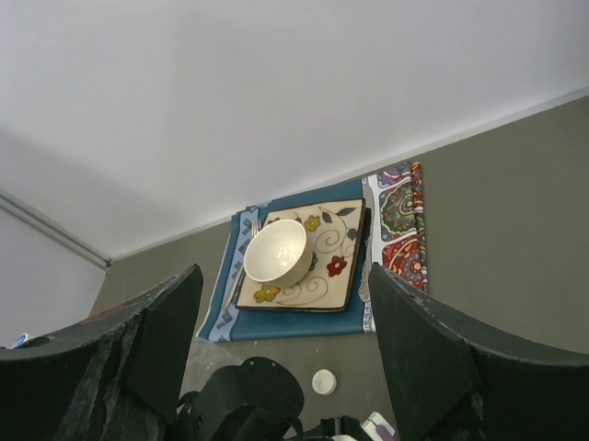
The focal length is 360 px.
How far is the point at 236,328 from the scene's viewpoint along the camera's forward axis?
60.5 cm

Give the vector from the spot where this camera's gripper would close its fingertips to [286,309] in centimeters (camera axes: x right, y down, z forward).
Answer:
(-0.8, 11.4, 41.6)

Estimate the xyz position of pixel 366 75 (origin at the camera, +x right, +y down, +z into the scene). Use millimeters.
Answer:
(117, -240, 583)

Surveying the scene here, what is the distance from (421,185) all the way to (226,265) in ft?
1.312

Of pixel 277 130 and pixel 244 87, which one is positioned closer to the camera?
pixel 244 87

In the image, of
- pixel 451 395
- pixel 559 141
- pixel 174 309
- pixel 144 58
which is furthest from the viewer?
pixel 144 58

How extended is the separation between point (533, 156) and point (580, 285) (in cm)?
21.5

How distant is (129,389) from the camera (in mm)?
82

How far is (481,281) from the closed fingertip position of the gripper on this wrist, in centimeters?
39.7

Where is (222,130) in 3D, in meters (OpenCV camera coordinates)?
(-0.136, -0.176, 0.678)

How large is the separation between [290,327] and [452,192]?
1.078 feet

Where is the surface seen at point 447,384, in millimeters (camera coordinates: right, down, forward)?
(33, 35, 77)

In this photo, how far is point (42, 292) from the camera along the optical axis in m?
0.873

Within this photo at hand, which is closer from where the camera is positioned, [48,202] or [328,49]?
[328,49]

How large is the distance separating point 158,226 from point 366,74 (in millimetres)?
617

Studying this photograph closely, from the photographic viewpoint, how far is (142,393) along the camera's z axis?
0.089 metres

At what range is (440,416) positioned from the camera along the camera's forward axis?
0.081 m

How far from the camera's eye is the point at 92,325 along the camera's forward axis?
0.277ft

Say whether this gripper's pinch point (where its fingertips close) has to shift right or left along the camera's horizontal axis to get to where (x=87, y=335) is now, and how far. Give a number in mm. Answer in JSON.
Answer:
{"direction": "left", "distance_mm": 41}

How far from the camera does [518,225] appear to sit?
0.479m

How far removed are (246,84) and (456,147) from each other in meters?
0.376

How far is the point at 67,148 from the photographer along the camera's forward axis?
2.403ft

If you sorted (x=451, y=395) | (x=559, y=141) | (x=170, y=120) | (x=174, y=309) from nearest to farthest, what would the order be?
(x=451, y=395) → (x=174, y=309) → (x=559, y=141) → (x=170, y=120)

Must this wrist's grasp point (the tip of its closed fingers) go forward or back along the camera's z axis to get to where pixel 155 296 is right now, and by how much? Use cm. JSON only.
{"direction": "back", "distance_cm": 4.3}

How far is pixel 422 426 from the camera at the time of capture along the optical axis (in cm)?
9.1

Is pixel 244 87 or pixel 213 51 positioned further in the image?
pixel 244 87

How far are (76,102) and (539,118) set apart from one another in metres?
0.792
